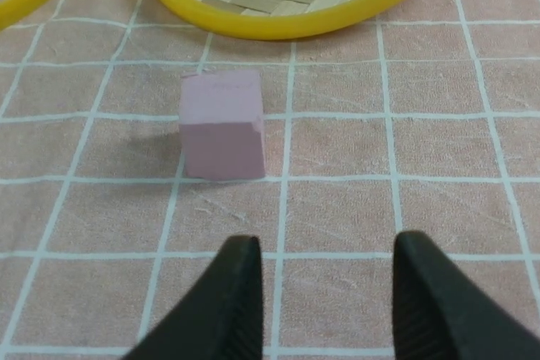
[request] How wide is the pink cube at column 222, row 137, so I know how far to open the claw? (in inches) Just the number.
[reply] 1.4
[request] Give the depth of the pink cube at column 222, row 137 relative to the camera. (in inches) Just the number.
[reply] 10.7
